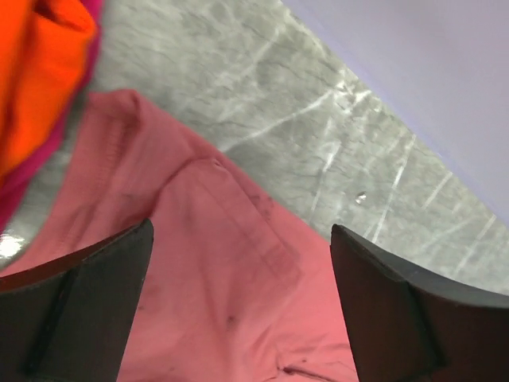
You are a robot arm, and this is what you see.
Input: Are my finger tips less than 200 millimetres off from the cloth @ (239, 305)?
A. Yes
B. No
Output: A
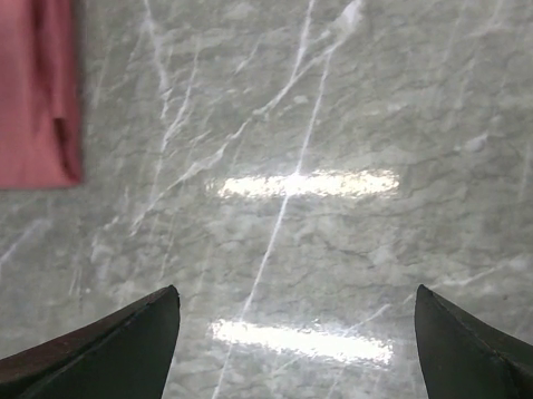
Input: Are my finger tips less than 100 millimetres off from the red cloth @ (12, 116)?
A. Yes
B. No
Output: B
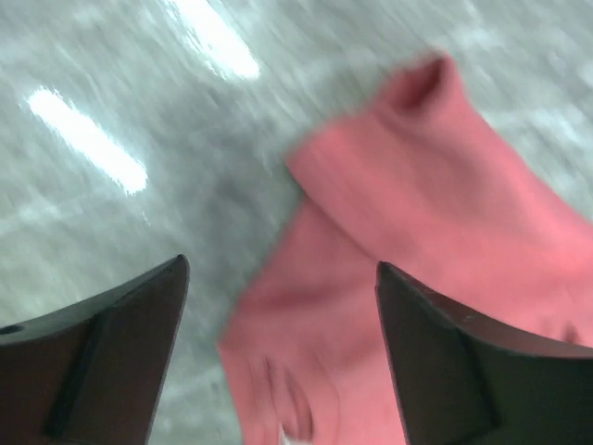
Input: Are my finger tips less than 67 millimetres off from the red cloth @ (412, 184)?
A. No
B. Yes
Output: A
